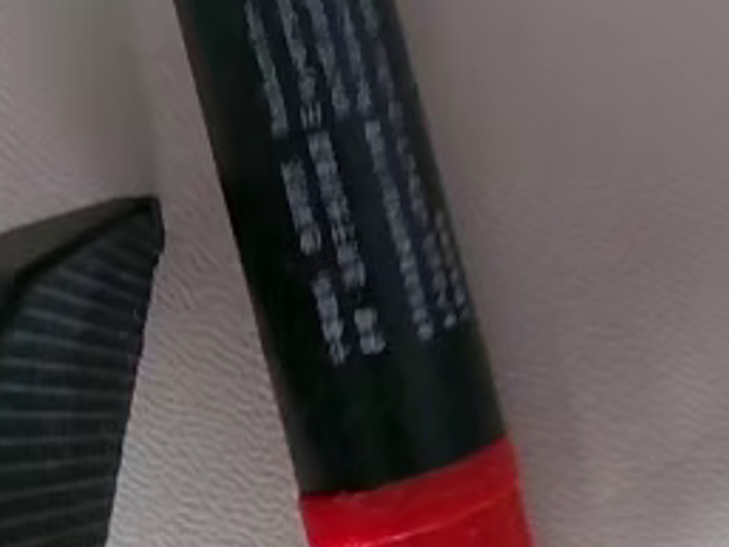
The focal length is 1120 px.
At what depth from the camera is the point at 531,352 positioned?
0.103 metres

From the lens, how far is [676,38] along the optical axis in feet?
0.326

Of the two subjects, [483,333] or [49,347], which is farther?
[483,333]

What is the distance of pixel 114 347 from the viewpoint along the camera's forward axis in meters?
0.084

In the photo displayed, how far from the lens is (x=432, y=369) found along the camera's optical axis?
9.1cm

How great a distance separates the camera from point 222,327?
103mm

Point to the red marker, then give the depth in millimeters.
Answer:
(310, 128), 87 millimeters

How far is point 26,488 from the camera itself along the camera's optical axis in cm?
7.4

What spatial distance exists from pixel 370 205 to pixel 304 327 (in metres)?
0.011

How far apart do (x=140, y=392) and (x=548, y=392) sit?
0.120ft

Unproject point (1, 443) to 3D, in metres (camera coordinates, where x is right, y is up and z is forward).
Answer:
(-0.021, -0.010, 0.070)

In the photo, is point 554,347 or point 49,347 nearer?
point 49,347

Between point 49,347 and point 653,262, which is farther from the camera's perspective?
point 653,262

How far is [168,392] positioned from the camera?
0.103 meters

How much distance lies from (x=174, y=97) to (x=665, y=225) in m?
0.046

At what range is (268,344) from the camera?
0.093m

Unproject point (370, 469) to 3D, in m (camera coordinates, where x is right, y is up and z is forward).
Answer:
(0.001, -0.015, 0.091)
